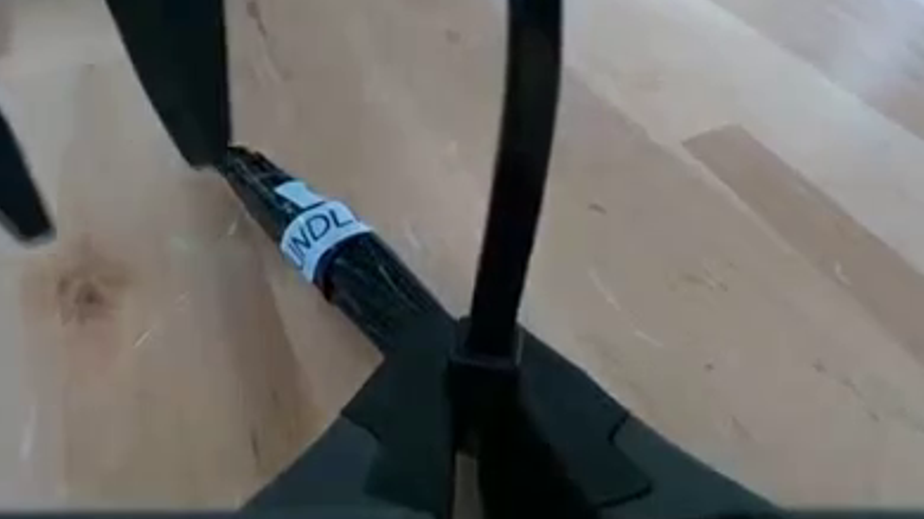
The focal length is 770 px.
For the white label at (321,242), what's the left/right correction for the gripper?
My estimate is 2.3 cm left.
